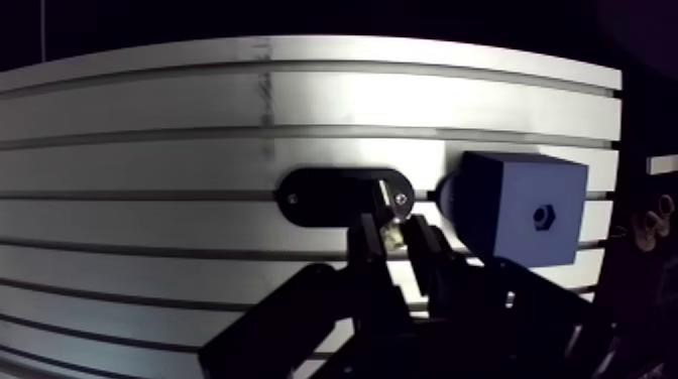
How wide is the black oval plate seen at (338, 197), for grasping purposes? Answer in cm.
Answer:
4.5
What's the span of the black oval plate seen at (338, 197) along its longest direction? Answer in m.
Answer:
0.106
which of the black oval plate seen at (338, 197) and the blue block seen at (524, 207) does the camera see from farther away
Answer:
black oval plate
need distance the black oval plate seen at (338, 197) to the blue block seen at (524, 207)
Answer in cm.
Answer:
13.4
